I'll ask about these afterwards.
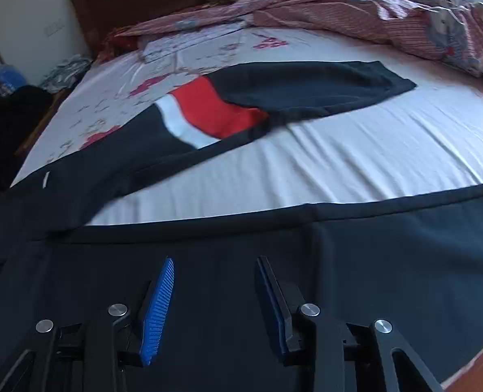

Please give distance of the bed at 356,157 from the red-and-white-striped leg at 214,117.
The actual distance between the bed at 356,157 and the red-and-white-striped leg at 214,117 is close to 20 cm.
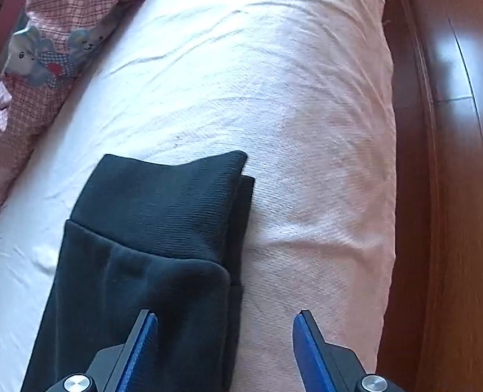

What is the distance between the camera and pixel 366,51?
Relative to the camera, pixel 366,51 sits at a depth of 24 cm.
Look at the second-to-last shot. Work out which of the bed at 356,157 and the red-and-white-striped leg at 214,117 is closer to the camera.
Comparing the bed at 356,157 and the red-and-white-striped leg at 214,117, the smaller distance from the camera belongs to the bed.
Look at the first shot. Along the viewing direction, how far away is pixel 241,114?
The estimated depth of pixel 241,114 from the camera is 34 cm.
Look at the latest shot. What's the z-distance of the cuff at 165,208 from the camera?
Relative to the camera, the cuff at 165,208 sits at a depth of 16 cm.
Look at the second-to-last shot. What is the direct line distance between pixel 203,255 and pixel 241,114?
The actual distance between pixel 203,255 and pixel 241,114 is close to 21 cm.
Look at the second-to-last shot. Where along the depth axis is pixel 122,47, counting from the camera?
The picture puts pixel 122,47 at a depth of 108 cm.
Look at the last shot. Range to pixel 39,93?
The depth of pixel 39,93 is 50 cm.
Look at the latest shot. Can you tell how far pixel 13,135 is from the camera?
The distance from the camera to pixel 13,135 comes out to 56 cm.
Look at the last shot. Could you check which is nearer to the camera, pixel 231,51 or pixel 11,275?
Between pixel 231,51 and pixel 11,275, the one closer to the camera is pixel 231,51.
